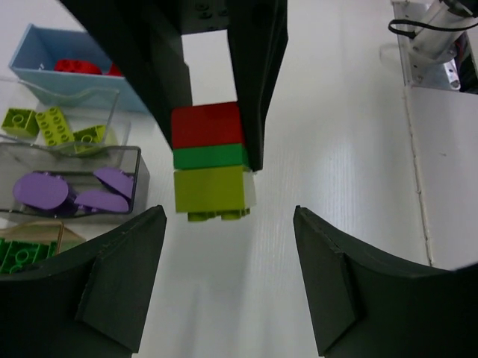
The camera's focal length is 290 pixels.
**A hand reaching in from which edge of the photo is less likely to knock the blue bin at x=43, y=46, right or left?**
right

**To protect a centred gripper from the blue bin at x=43, y=46, on which side should a bumper pad go, left or right?**
left

